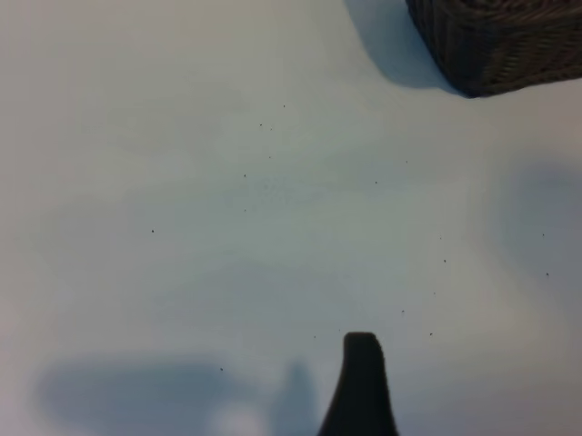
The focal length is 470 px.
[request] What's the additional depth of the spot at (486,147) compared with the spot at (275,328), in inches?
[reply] 2.2 inches
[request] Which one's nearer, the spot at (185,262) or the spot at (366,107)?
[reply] the spot at (185,262)
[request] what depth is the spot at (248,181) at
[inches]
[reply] 11.5 inches
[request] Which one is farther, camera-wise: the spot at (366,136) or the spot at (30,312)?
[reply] the spot at (366,136)
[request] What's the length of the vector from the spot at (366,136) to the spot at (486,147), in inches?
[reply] 3.0 inches
